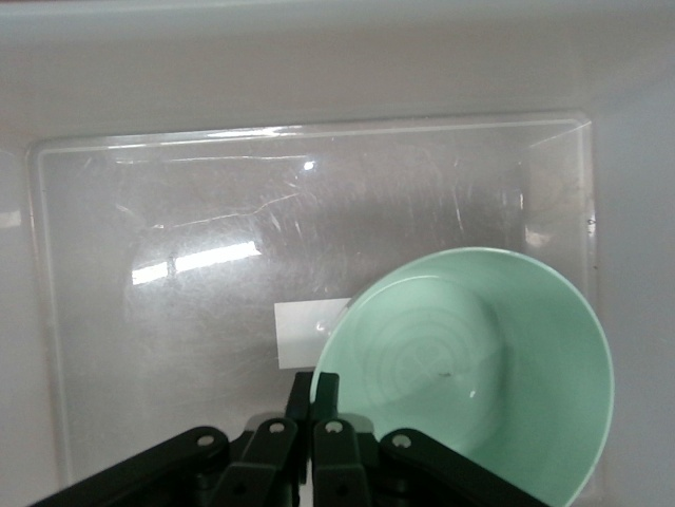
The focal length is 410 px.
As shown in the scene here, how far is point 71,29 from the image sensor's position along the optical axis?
0.387 feet

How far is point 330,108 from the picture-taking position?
19.6 cm

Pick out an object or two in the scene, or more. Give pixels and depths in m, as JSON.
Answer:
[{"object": "tilted bowl", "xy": [475, 371], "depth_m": 0.203}]

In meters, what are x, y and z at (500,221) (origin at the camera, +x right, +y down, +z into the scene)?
(0.086, -0.020, 0.219)

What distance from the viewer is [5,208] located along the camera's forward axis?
0.638ft

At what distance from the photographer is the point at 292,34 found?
0.129 meters

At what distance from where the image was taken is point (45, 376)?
0.699 ft

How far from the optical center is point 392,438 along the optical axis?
11.1 cm

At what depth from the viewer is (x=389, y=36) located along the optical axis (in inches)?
5.32

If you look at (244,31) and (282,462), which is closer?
(282,462)

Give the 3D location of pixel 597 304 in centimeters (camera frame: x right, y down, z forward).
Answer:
(14.0, 2.5, 22.2)

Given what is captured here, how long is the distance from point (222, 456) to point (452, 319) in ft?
0.424

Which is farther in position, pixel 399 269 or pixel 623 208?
pixel 623 208

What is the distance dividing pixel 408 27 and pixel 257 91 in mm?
70

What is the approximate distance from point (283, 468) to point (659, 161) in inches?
7.83

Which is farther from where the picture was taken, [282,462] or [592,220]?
[592,220]

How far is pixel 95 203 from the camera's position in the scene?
211mm

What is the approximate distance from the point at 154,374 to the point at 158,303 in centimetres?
3.8
